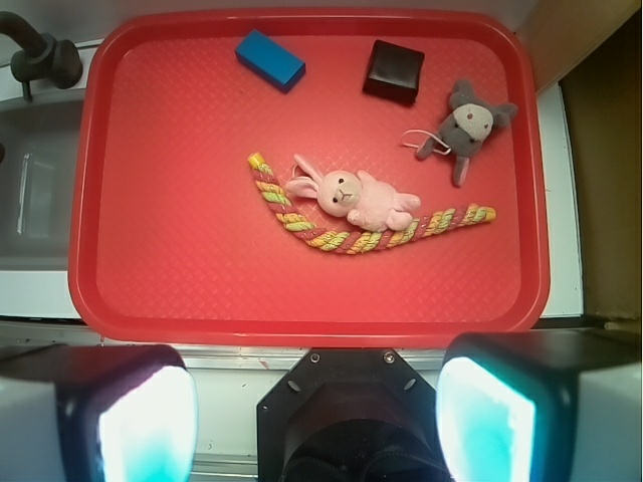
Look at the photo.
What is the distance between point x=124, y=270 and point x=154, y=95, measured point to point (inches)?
Approximately 6.5 inches
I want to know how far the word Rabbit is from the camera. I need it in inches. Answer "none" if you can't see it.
none
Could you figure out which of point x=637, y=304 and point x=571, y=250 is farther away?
Point x=571, y=250
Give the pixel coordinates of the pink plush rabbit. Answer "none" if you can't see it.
x=352, y=197
